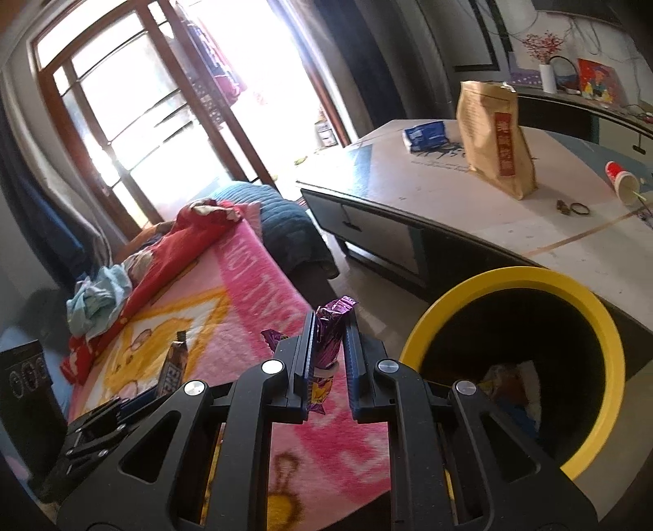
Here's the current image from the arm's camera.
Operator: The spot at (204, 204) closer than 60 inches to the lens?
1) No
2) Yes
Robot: 2
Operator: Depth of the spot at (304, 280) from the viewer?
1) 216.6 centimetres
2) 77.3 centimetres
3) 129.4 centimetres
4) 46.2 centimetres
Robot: 2
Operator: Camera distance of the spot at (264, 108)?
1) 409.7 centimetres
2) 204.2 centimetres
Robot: 2
